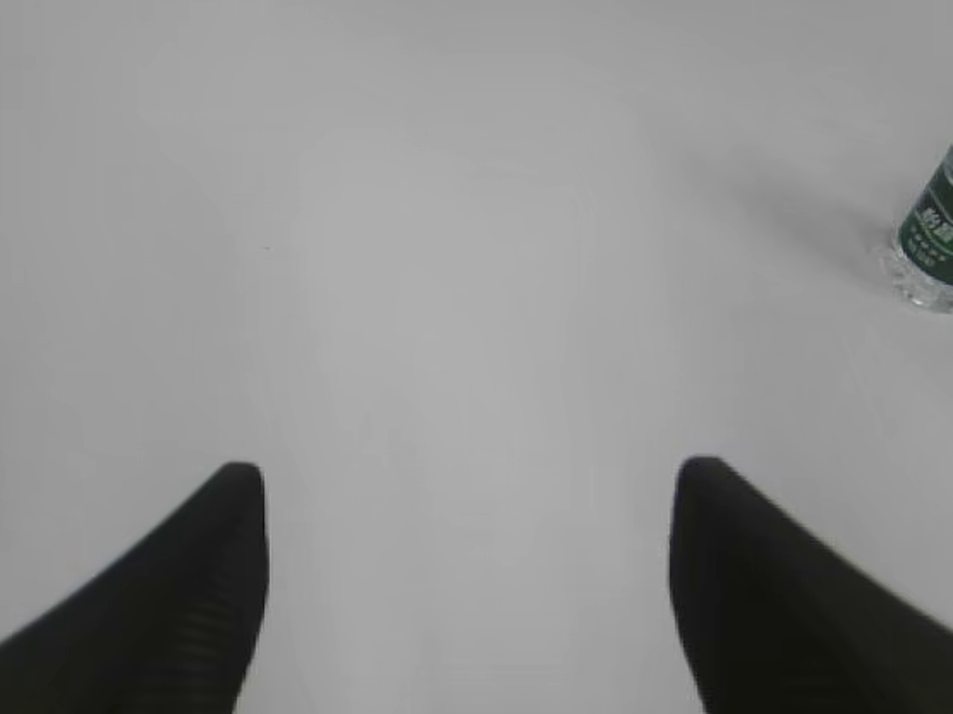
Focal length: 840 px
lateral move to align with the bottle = 9 inches to the right
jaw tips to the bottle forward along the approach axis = 11 inches
